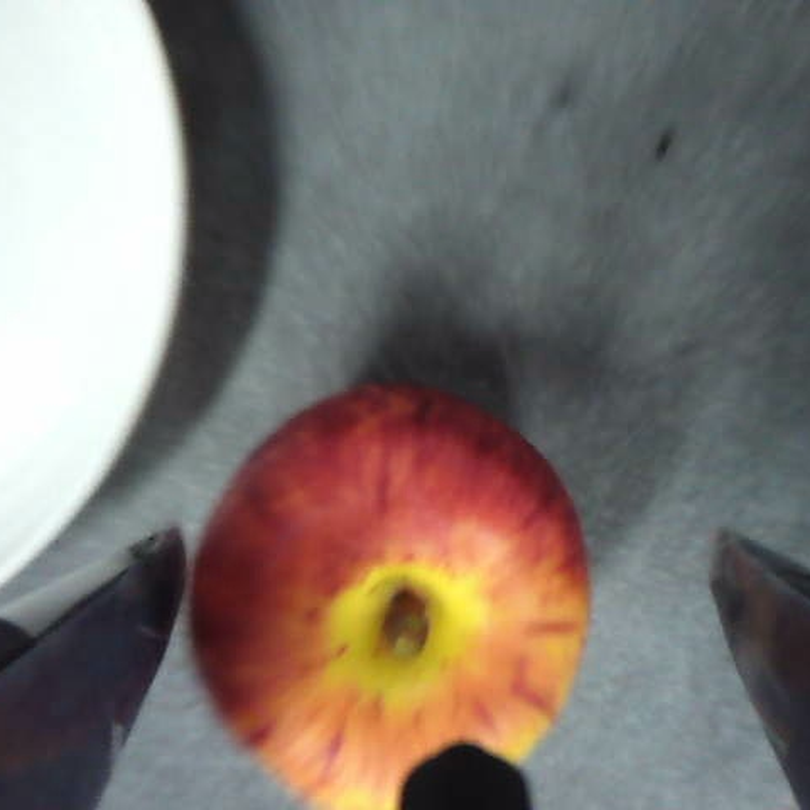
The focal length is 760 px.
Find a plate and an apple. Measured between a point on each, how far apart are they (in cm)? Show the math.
Plate: pixel (43, 152), depth ≈ 16.5 cm
Apple: pixel (392, 581), depth ≈ 11.9 cm
Gap in the image plane ≈ 11.4 cm
Depth gap = 16.5 − 11.9 = 4.6 cm
Straight-line distance = √(gap in the image plane² + depth gap²) = √(11.4² + 4.6²) = 12.3 cm
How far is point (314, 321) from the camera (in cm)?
17.6
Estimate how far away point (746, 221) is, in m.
0.17
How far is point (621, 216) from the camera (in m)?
0.17
